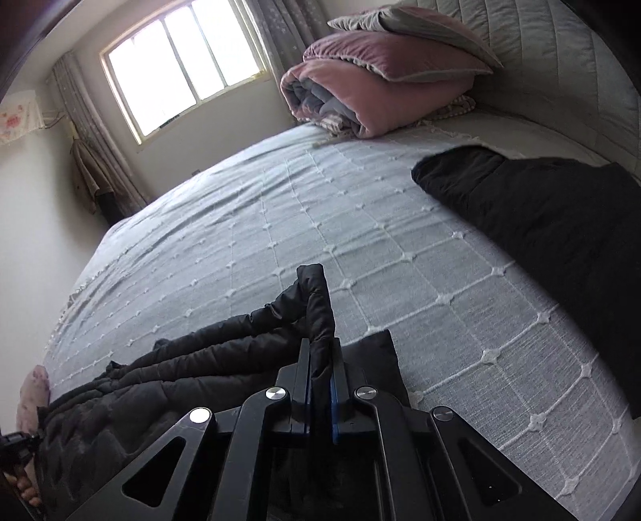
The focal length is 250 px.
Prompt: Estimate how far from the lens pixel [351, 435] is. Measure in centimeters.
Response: About 6.2 centimeters

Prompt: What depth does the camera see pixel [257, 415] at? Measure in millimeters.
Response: About 64 millimeters

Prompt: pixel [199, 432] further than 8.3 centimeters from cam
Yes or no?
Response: No

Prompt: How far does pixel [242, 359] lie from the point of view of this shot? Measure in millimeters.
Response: About 170 millimeters

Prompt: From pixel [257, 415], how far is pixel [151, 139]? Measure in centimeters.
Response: About 268.1 centimeters

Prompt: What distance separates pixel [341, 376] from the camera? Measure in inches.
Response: About 3.5 inches

